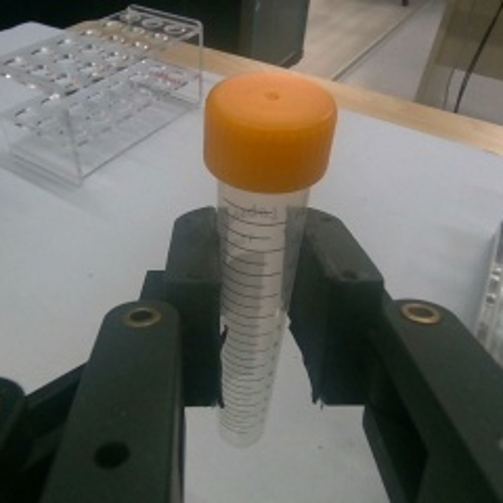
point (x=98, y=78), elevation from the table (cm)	6.7
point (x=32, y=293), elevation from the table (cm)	0.0
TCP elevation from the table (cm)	11.7
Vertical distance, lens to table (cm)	20.0
